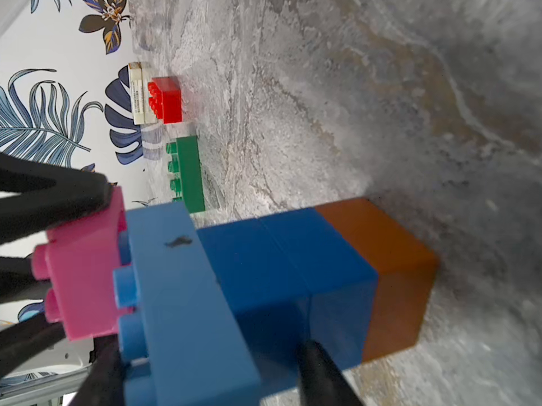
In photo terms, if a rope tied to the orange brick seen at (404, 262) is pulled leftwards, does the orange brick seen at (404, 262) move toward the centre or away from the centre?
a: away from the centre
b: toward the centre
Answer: b
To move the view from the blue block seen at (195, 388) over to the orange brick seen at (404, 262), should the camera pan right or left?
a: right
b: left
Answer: a
